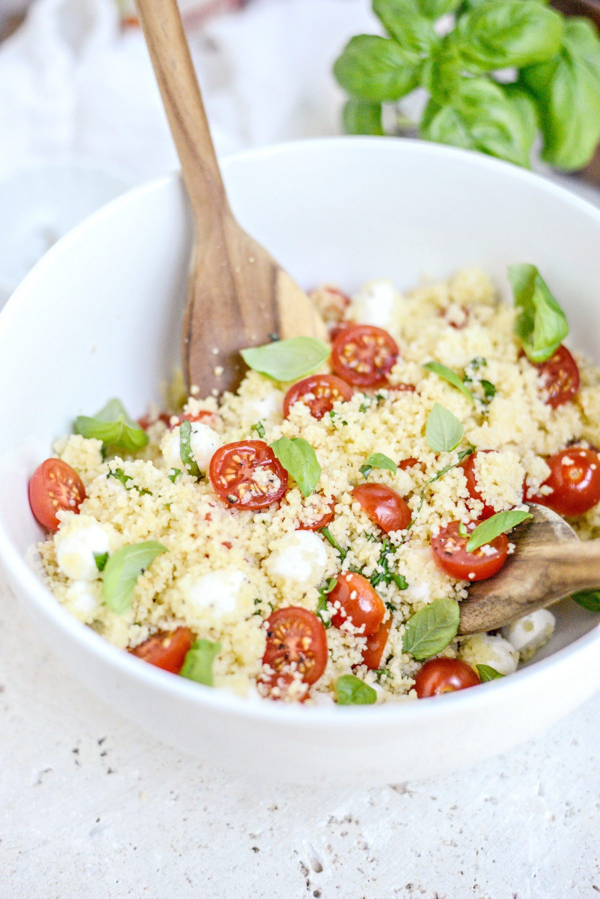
Input: Looking at the halved cherry tomato near 466,560, how wide is it?
Output: 26 mm
Input: What is the Euclidean distance between the small mozzarella ball near 298,558 and the fresh basil leaf near 480,121?
Output: 214 mm
Input: Not the length, the width: how wide is the small mozzarella ball near 298,558?
Output: 21 mm
